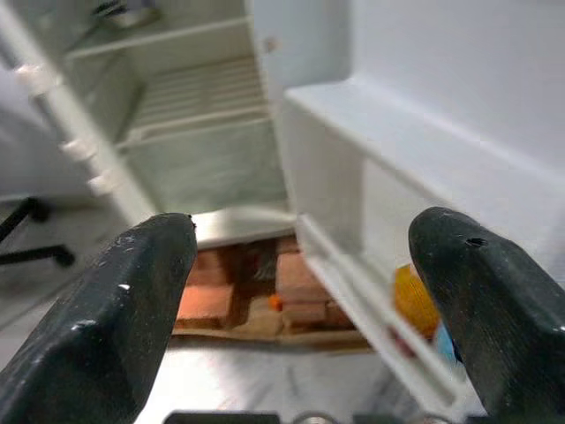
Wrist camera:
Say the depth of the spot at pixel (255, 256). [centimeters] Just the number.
97.9

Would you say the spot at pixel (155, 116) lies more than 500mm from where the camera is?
Yes

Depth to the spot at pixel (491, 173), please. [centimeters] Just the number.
28.0

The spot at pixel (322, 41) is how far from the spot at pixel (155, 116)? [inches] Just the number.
17.8

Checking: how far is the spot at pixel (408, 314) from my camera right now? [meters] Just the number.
0.417

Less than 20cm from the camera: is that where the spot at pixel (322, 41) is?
No

